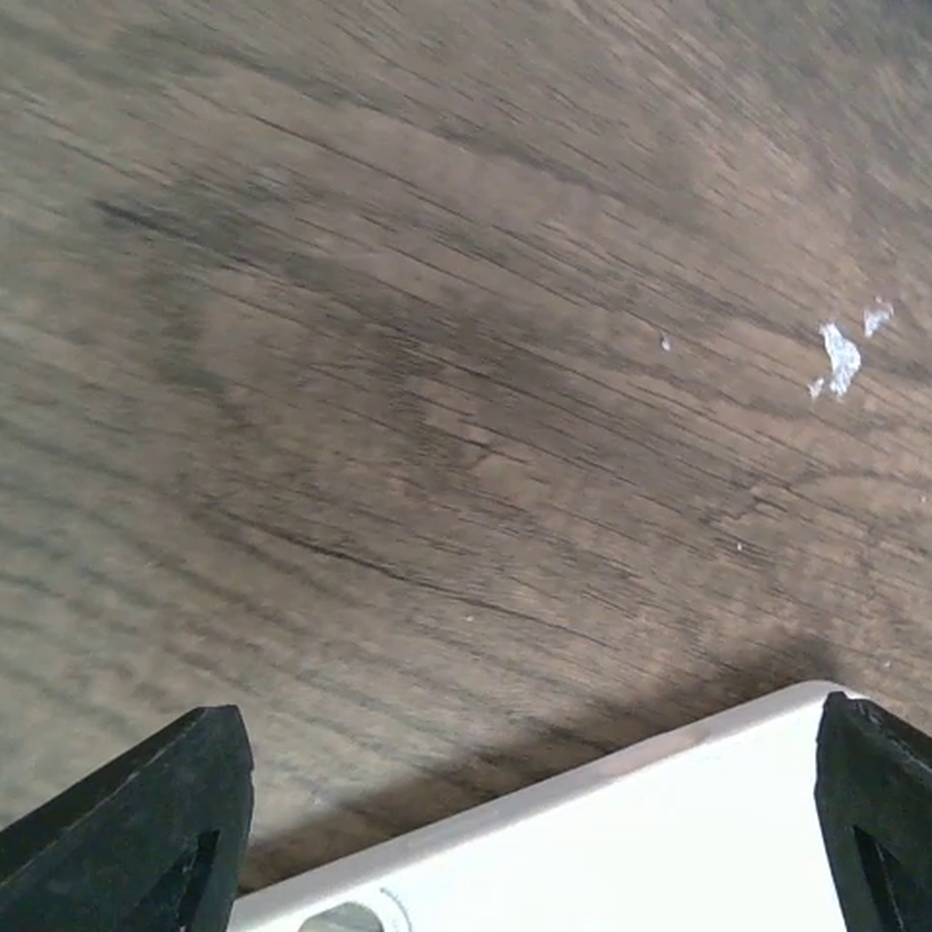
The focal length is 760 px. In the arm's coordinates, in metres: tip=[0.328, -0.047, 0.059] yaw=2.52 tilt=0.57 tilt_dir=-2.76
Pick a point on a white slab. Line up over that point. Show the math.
White slab: pixel (676, 835)
Going straight down, the gripper lands at: (443, 667)
Offset right in the picture ≈ 0.050 m
Offset up in the picture ≈ -0.038 m
Picture right, in the arm's axes = (cos(yaw), sin(yaw)) = (cos(2.52), sin(2.52)) = (-0.813, 0.582)
Picture up, in the arm's axes = (-sin(yaw), cos(yaw)) = (-0.582, -0.813)
Move = offset right × picture right + offset up × picture up = 0.050 × (-0.813, 0.582) + (-0.038) × (-0.582, -0.813) = (-0.019, 0.060) m
New position = tip + move = (0.328, -0.047) + (-0.019, 0.060) = (0.309, 0.013) m
Distance to move = √((-0.019)² + 0.060²) = 0.063 m
Lined up before moving (within 0.02 m)? 0.063 ≥ 0.02, so no
